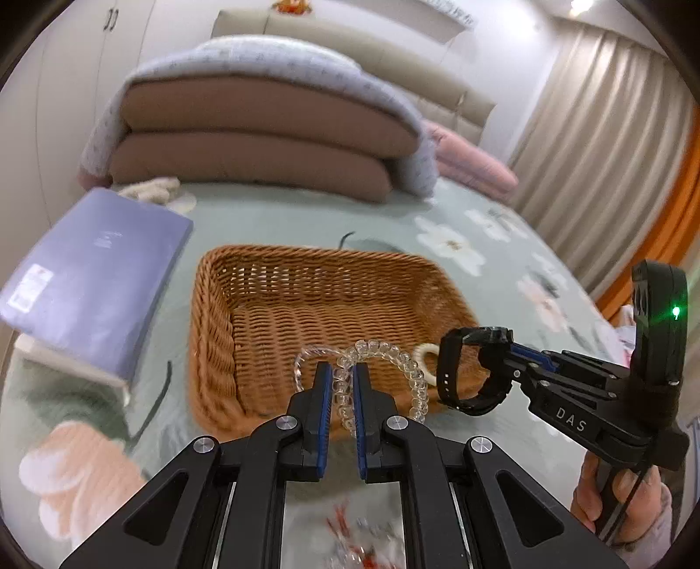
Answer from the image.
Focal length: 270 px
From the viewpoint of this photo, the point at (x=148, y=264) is 249 mm away.
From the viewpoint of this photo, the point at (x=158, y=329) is 228 mm away.
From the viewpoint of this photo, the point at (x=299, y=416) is 81 mm away.
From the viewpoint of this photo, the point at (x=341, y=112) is 446 mm away.
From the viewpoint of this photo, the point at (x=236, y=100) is 355 mm away.
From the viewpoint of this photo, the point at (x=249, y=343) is 244 mm away.
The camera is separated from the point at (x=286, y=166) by 478 mm.
